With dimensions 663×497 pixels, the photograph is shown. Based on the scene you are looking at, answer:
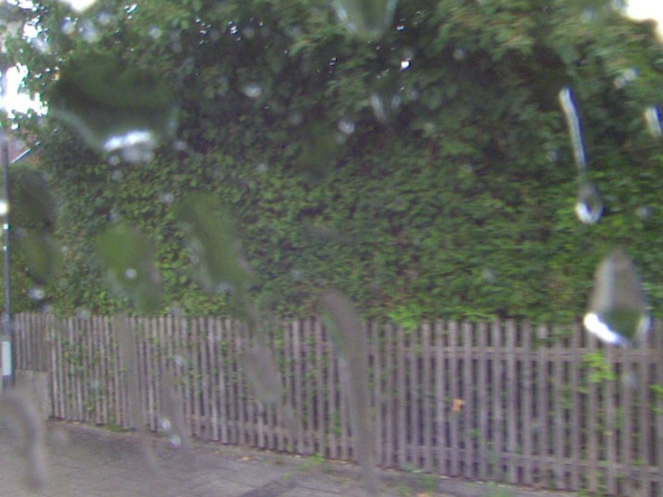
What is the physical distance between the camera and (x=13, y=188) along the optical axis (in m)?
7.55

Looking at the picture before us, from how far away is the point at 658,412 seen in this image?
410cm

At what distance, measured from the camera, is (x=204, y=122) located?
5915 mm

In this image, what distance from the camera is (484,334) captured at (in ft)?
15.3

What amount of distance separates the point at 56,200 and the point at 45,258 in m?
0.64

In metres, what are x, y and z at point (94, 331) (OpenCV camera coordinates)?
(-2.20, 0.74, 6.72)

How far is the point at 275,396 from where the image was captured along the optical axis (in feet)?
18.4

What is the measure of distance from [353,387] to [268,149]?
182 centimetres

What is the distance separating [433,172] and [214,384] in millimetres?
2418

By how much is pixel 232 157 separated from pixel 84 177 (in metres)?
1.73

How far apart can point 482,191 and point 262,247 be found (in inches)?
68.0

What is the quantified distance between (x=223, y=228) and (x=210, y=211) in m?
0.18

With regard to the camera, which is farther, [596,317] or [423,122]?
[423,122]

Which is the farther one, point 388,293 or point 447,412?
point 388,293

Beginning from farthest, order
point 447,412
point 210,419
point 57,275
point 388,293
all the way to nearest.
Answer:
1. point 57,275
2. point 210,419
3. point 388,293
4. point 447,412

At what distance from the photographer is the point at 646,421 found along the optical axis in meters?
4.10

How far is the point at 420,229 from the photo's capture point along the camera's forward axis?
5.20 meters

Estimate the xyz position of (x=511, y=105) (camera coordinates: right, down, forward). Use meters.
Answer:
(1.09, -0.83, 4.56)

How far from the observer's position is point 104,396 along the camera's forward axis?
668cm

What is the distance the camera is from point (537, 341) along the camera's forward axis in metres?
4.51

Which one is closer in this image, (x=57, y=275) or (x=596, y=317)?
(x=596, y=317)

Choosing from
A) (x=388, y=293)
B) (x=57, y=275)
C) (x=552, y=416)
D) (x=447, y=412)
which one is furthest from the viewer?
(x=57, y=275)

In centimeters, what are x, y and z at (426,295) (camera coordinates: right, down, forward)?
(66, 32, 512)
